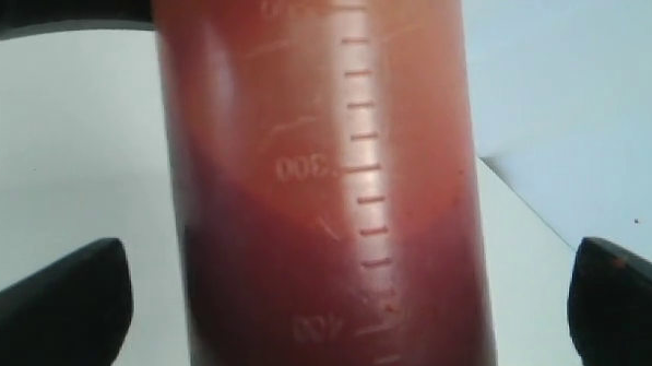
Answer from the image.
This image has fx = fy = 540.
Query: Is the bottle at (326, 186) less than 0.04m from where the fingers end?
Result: No
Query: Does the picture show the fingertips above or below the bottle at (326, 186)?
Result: Below
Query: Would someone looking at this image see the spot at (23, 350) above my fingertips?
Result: No
